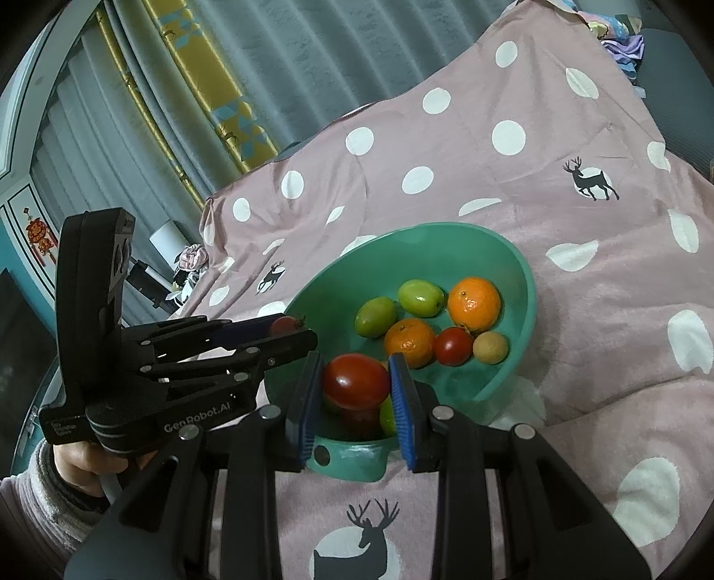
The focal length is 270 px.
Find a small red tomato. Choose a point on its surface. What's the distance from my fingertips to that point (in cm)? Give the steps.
Where the fingertips would meet: at (361, 367), depth ≈ 12.9 cm
Small red tomato: at (452, 346), depth ≈ 19.7 cm
Forward = object depth − fingertip depth = 19.7 − 12.9 = 6.8 cm
Right of the fingertips ≈ 7.0 cm
Down from the fingertips ≈ 0.5 cm
Total distance = √(forward² + right² + down²) = √(6.8² + 7.0² + 0.5²) = 9.8 cm
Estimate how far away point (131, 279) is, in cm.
115.8
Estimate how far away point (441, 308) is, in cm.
25.6
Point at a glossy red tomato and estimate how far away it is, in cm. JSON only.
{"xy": [354, 379], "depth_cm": 10.5}
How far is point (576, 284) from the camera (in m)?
0.19
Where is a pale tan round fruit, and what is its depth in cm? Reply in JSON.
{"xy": [489, 349], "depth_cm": 18.3}
